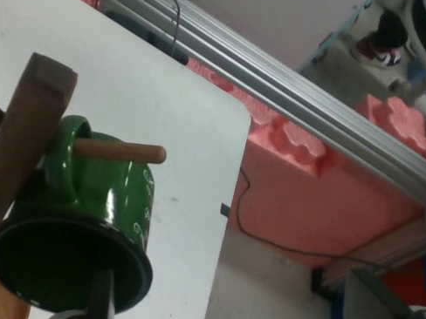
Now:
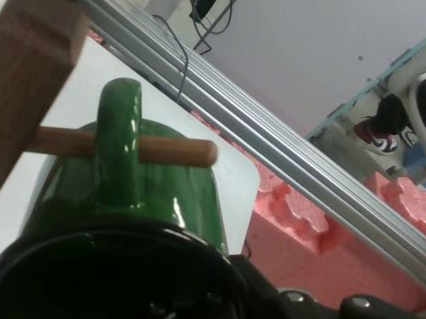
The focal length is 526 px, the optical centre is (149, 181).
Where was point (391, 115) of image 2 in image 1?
[392, 29]
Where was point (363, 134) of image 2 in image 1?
[366, 50]
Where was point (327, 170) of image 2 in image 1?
[318, 100]
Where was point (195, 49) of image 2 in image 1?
out of view
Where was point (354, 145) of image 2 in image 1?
[355, 63]
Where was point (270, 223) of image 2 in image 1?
[270, 152]
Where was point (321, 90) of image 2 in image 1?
[311, 22]
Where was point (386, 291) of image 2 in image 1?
[381, 204]
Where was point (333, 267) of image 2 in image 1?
[332, 187]
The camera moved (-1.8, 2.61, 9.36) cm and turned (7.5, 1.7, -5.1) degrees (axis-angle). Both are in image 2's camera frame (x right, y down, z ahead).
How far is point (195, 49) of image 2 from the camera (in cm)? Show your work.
In image 1: out of view, so can't triangulate
Depth by eye: about 104.1 cm
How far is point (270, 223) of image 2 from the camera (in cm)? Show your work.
In image 1: (270, 152)
Lens distortion: small
Corrected for the turn = (270, 152) rotated by (-7.5, -1.7, 5.1) degrees = (253, 231)
Parallax in x = 253 - 270 = -17 px
Pixels from centre = 253 - 149 = 104 px
Depth = (focal length * move right - pixels from centre * move ahead) / parallax = (526 * (-1.8) - 104 * 9.36) / (-17) = (-946.8 - 973.44) / (-17) = -1920.24 / (-17) = 113.0 cm
